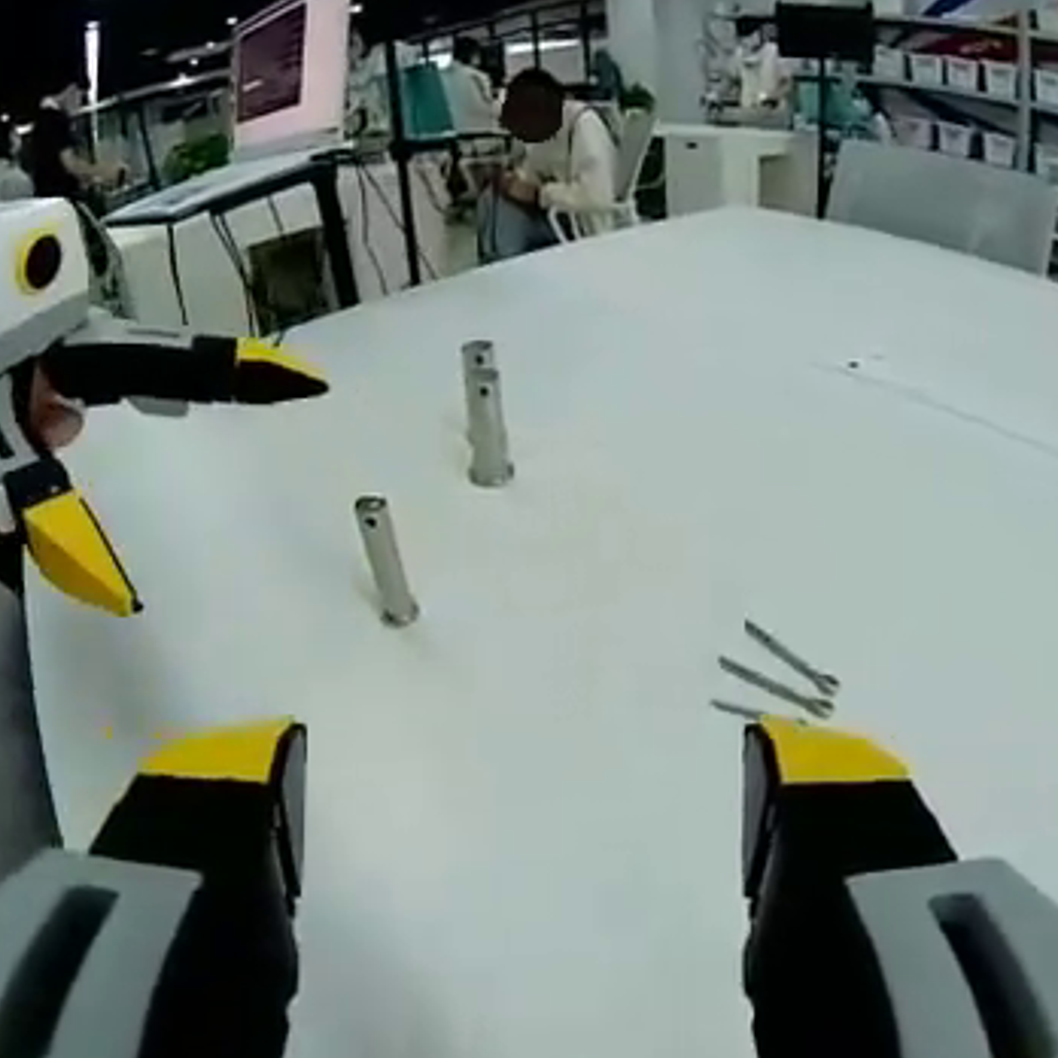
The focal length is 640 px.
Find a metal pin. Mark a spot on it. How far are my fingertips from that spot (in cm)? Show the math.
Where the fingertips would meet: pixel (513, 742), depth ≈ 12.5 cm
Metal pin: pixel (490, 469), depth ≈ 36.2 cm
Forward = object depth − fingertip depth = 36.2 − 12.5 = 23.7 cm
Right of the fingertips ≈ -0.6 cm
Down from the fingertips ≈ -5.0 cm
Total distance = √(forward² + right² + down²) = √(23.7² + (-0.6)² + (-5.0)²) = 24.2 cm
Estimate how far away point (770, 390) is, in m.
0.435
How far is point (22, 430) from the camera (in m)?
0.191
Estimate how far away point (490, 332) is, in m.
0.579
